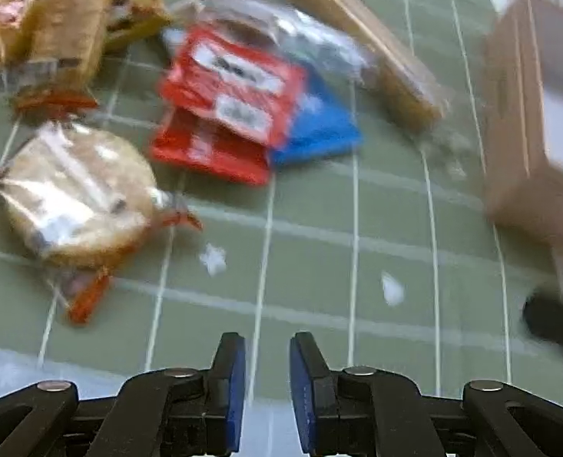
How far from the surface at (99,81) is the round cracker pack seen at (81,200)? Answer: approx. 9.7 cm
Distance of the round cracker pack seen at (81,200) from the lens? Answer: approx. 26.4 cm
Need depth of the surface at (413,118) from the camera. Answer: approx. 36.6 cm
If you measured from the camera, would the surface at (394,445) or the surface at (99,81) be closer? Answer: the surface at (394,445)
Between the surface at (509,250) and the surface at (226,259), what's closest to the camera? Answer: the surface at (226,259)
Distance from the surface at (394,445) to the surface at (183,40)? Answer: approx. 28.3 cm
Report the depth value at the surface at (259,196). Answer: approx. 31.9 cm
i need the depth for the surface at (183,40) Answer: approx. 31.3 cm
